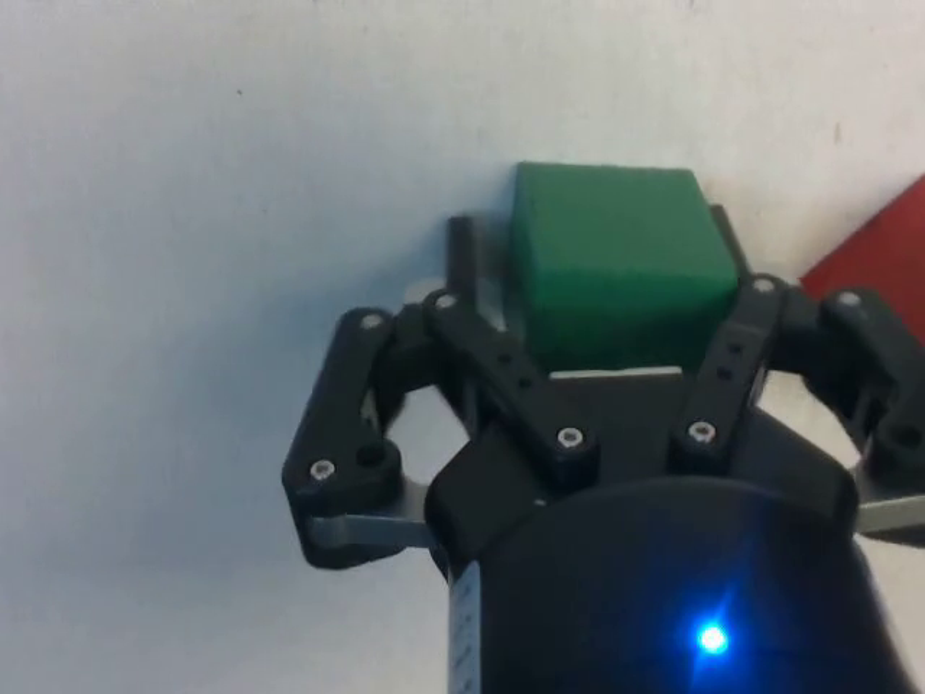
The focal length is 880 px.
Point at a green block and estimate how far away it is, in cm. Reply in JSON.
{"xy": [625, 268], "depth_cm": 20.9}
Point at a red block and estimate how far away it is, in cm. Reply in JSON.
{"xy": [882, 259], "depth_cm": 25.2}
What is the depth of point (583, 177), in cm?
24.0
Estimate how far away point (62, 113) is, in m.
0.231
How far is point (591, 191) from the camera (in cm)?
23.5
